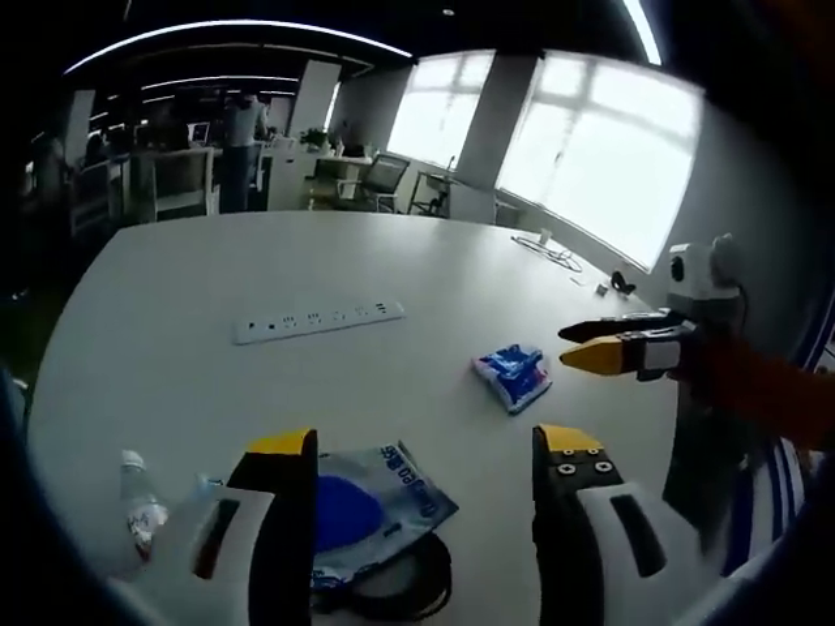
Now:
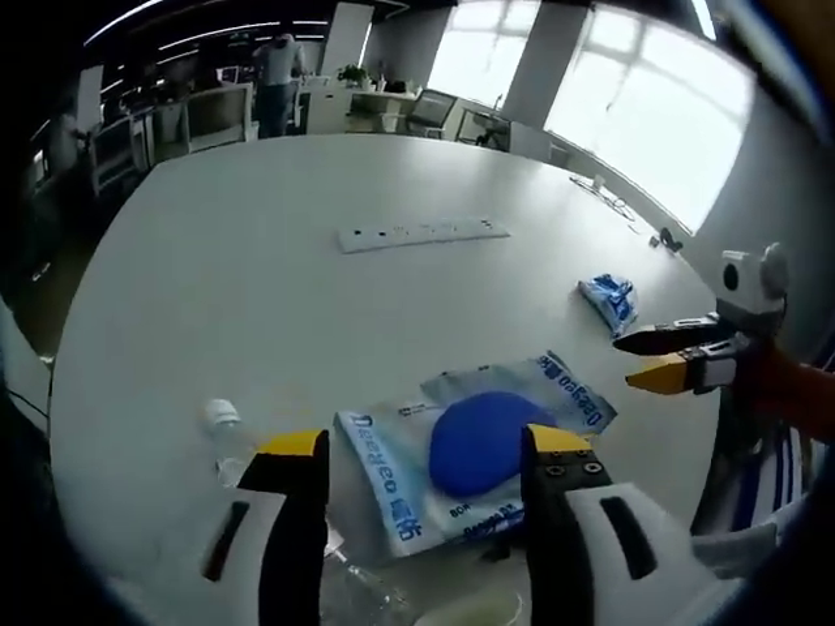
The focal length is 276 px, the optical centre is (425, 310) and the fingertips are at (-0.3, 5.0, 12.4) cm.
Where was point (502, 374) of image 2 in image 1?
[342, 462]
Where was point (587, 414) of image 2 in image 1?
[422, 505]
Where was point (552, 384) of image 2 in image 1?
[391, 474]
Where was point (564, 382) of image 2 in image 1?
[403, 474]
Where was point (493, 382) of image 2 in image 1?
[332, 468]
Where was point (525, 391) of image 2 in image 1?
[360, 479]
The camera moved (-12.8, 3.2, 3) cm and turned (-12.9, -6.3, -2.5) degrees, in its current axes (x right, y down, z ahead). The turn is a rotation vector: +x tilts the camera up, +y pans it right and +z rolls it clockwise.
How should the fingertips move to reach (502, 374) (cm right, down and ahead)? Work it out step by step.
In image 1: (342, 462)
Lens distortion: too large to triangulate
Depth ≈ 23.2 cm
Right of the camera ≈ 6.9 cm
Down from the camera ≈ 5.7 cm
Offset = (right, down, depth) - fingertips = (6.9, 5.7, 23.2) - (-0.3, 5.0, 12.4) = (7.2, 0.7, 10.8) cm
Is that point where the fingertips would close? no
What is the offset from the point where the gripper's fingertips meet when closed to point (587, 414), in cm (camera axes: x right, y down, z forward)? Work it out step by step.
In image 1: (422, 505)
Lens distortion: too large to triangulate
Depth ≈ 19.9 cm
Right of the camera ≈ 14.3 cm
Down from the camera ≈ 9.1 cm
Offset = (right, down, depth) - fingertips = (14.3, 9.1, 19.9) - (-0.3, 5.0, 12.4) = (14.6, 4.1, 7.5) cm
Is that point where the fingertips would close? no
